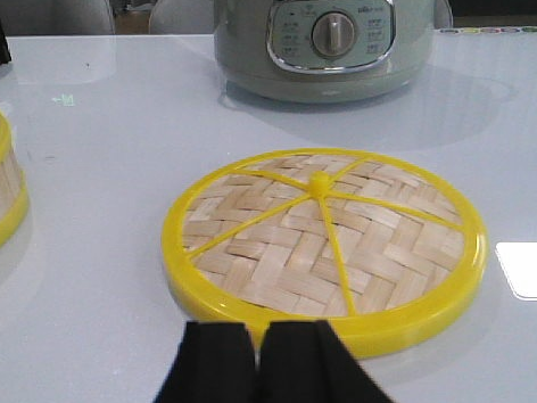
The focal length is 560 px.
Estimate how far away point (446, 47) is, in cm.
76.3
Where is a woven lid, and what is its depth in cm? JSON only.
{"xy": [323, 248], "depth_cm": 34.3}
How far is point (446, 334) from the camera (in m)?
0.32
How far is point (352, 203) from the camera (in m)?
0.38
